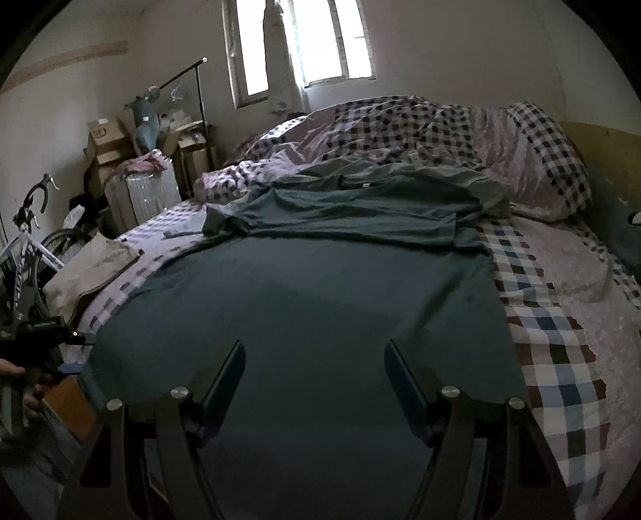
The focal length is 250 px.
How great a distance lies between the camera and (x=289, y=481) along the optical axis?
0.117 m

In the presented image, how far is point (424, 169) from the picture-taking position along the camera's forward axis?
528 millimetres

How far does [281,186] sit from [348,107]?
0.537 m

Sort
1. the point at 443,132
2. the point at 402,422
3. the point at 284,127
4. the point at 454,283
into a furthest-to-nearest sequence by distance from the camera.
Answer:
the point at 284,127 > the point at 443,132 > the point at 454,283 > the point at 402,422

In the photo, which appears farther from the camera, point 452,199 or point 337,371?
point 452,199

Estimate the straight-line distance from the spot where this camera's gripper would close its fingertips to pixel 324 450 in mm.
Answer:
78

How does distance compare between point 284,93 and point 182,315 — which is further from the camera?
point 284,93

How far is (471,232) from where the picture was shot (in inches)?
14.40

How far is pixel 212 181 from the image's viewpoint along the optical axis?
86.6cm

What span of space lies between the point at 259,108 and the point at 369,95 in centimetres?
71.0

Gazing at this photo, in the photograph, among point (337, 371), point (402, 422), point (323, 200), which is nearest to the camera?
point (402, 422)

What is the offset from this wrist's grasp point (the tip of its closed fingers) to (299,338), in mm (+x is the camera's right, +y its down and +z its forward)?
(-16, 19, 88)

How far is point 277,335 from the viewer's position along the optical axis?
22.5 centimetres

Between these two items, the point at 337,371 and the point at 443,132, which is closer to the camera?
the point at 337,371

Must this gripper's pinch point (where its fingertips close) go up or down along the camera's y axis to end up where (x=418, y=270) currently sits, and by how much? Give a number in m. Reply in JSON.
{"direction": "up", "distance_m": 0.046}

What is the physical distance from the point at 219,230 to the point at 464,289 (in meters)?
0.463

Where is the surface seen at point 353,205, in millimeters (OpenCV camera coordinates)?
(76, -149, 494)

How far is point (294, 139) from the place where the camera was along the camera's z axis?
893mm

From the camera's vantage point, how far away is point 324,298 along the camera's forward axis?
0.256m

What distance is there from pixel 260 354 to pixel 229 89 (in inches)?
71.44

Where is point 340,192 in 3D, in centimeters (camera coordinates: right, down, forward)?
(5.8, -20.4, 56.5)

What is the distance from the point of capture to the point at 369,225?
1.387 ft

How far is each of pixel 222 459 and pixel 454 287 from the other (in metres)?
0.289

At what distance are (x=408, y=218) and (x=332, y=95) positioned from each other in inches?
44.97

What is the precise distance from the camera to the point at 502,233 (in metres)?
0.384

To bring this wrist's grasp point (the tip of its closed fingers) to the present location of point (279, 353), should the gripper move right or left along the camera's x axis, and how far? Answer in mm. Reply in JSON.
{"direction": "left", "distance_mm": 34}

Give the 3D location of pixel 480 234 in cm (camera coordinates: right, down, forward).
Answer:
(31.7, -8.3, 39.3)
